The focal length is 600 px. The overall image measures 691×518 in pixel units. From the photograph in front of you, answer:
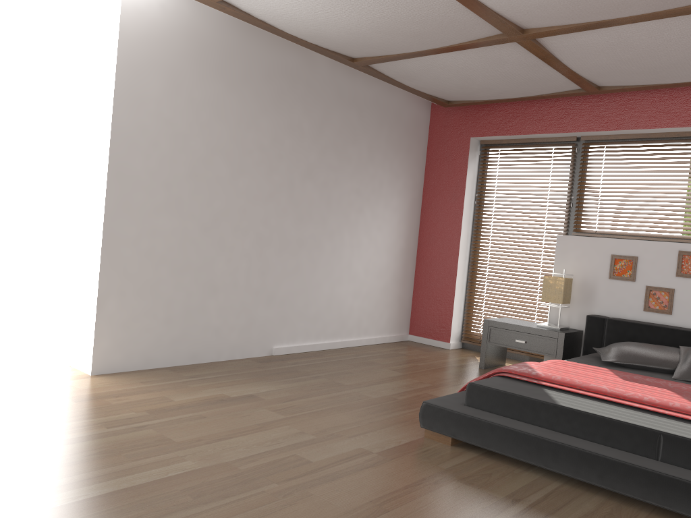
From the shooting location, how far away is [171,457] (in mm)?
2528

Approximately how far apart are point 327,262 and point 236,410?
216cm

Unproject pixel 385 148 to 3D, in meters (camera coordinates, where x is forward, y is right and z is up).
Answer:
(5.69, 0.38, 1.05)

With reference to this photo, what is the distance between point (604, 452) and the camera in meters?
2.55

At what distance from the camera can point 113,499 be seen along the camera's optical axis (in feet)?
6.90

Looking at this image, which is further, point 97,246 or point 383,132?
point 383,132

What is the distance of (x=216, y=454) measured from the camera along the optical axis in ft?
8.55

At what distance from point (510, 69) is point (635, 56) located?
86 cm

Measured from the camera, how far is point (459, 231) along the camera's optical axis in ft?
19.4

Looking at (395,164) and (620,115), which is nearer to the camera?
(620,115)

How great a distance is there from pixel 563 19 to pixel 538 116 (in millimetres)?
2035

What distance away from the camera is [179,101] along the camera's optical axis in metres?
3.99

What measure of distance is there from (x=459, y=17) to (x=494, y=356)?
2893mm

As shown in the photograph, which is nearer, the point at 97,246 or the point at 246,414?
the point at 246,414

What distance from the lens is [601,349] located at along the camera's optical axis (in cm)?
430

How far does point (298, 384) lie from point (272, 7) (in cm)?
239

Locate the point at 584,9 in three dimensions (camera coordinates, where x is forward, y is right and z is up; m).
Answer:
(3.22, 1.29, 1.35)

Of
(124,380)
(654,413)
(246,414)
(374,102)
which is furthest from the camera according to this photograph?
(374,102)

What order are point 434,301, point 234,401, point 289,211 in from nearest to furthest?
point 234,401, point 289,211, point 434,301

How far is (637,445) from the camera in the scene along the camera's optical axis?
101 inches

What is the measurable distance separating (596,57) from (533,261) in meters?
2.12

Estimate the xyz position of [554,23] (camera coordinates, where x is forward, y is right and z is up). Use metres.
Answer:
(3.55, 1.24, 1.40)

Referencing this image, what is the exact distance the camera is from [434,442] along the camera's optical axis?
9.99 feet
